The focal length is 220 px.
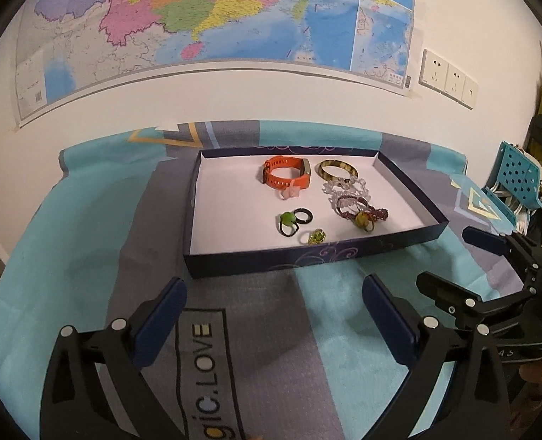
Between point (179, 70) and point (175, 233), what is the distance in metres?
0.274

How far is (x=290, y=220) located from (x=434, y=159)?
0.481 meters

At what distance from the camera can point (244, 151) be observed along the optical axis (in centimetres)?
29.9

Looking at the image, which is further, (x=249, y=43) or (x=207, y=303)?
(x=249, y=43)

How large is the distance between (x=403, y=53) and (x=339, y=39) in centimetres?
14.9

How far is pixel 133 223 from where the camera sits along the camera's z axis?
0.210m

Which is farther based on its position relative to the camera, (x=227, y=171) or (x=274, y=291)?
(x=227, y=171)

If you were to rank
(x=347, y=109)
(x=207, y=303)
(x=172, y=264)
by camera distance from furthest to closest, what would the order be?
(x=347, y=109), (x=172, y=264), (x=207, y=303)

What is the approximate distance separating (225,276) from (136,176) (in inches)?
8.95

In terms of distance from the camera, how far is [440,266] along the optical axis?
19.4cm

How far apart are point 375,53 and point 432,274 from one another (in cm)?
39.8

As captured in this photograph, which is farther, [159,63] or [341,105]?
[341,105]

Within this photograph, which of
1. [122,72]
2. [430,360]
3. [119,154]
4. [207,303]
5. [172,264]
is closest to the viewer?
[430,360]

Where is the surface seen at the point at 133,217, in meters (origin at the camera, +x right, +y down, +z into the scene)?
(-0.160, -0.002, 0.217)

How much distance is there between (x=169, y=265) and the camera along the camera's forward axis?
179mm

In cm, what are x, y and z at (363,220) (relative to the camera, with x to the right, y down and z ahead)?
(10.4, 0.1, 22.9)

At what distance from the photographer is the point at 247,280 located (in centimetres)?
17.8

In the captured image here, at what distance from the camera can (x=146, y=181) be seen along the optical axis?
269 millimetres

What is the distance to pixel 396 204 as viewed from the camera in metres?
0.272

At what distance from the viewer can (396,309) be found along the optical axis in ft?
0.241

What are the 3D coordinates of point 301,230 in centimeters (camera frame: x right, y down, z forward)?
(3.2, 1.1, 22.3)

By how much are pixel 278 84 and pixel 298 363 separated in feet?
1.258

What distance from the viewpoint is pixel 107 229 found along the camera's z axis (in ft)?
0.656
